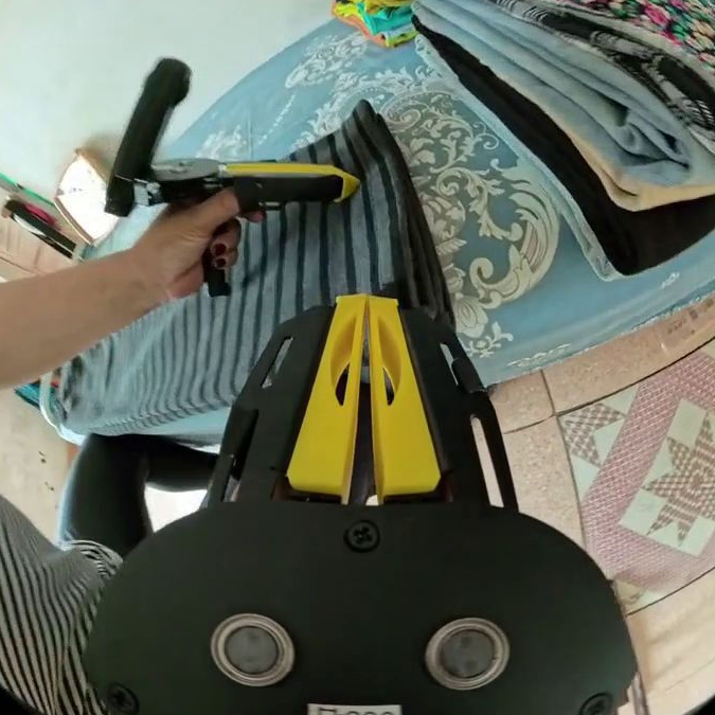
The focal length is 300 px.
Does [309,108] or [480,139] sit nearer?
[480,139]

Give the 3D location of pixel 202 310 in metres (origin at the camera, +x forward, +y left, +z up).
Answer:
(0.381, 0.216, 0.060)

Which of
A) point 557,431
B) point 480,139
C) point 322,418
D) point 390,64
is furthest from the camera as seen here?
point 557,431

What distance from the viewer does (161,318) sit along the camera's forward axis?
438 mm

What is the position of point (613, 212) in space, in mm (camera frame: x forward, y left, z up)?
(134, -167, 86)

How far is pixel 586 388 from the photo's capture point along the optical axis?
0.70 metres

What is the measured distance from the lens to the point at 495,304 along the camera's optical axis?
248 millimetres

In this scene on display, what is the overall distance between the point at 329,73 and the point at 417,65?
8.77 inches

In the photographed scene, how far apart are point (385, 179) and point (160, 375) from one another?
16.93 inches

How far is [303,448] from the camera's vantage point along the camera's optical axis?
70mm

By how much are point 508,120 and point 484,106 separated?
2.12 inches

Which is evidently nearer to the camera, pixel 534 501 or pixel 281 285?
pixel 281 285

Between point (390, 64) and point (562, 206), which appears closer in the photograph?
point (562, 206)

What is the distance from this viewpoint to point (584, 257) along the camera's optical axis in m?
0.20

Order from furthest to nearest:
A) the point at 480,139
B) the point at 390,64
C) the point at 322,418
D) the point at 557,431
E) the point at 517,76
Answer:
the point at 557,431
the point at 390,64
the point at 480,139
the point at 517,76
the point at 322,418

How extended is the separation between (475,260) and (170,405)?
0.44 m

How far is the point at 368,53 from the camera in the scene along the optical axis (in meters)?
0.40

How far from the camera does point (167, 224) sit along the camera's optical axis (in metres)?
0.20

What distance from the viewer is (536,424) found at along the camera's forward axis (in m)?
0.76

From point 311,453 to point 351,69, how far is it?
2.182 feet

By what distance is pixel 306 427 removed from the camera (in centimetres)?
7.4

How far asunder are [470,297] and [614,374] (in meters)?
0.76

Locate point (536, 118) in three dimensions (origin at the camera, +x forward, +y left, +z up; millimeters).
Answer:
(161, -145, 183)
